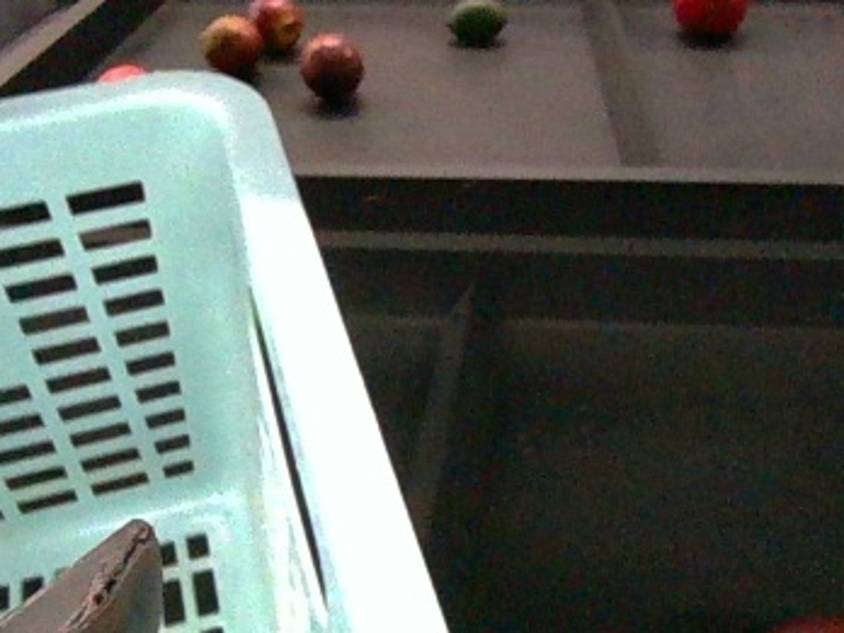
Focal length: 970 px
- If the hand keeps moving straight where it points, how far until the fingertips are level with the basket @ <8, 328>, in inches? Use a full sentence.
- For the fingertips to be even with the basket @ <8, 328>, the arm must advance 8.6 inches.
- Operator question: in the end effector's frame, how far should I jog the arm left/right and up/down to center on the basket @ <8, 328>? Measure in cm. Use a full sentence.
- The in-plane displacement from the gripper axis to the basket @ <8, 328> amounts to 17.3 centimeters left and 9.4 centimeters down.
